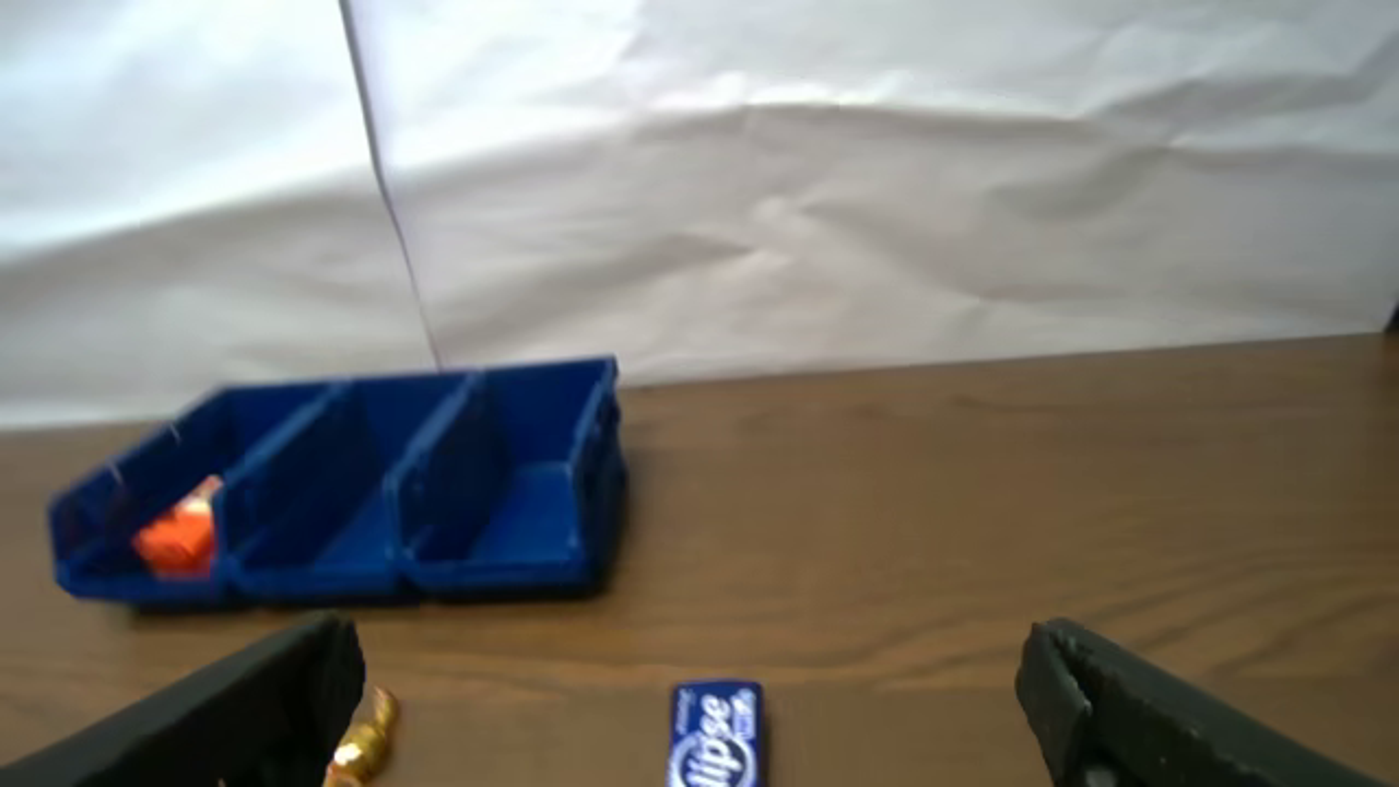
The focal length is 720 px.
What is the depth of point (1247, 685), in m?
0.300
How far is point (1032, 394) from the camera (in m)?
0.549
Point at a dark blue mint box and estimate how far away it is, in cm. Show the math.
Pixel: (715, 707)
Edge pixels: (672, 733), (761, 733)
Span in pixels = 761 - 672 = 89 px
Physical span ~ 3.5 cm
Distance from the camera = focal length * physical span / span in pixels = 720 * 3.5 / 89 = 28.3 cm
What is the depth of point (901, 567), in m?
0.390
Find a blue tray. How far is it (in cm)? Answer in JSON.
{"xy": [425, 484], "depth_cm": 39.4}
